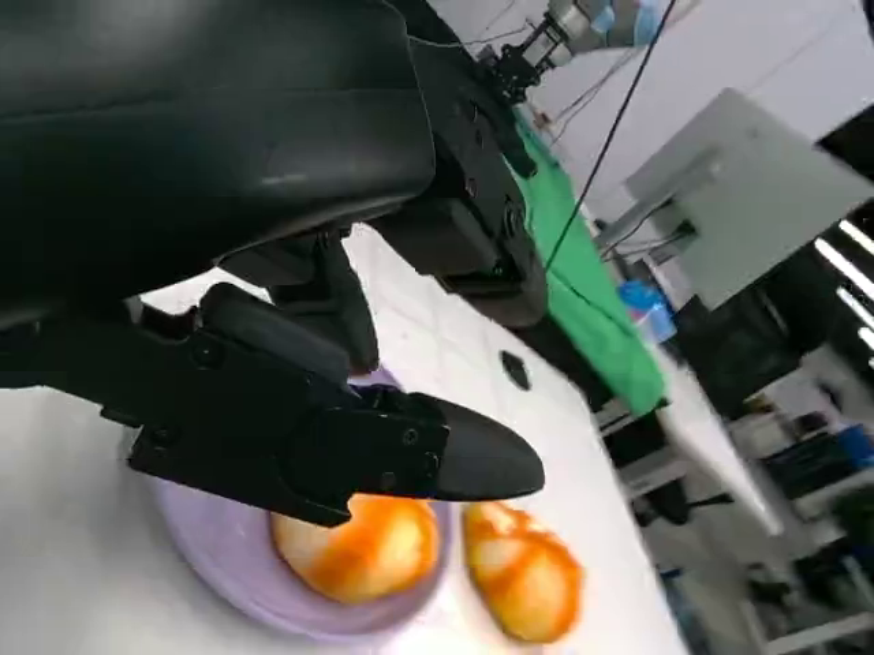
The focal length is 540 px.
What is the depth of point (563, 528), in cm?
50.1
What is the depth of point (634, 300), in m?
1.138
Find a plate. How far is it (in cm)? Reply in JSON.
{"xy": [220, 561], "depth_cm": 23.4}
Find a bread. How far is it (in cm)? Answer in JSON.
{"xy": [362, 547], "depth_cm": 24.9}
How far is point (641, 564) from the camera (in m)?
0.588
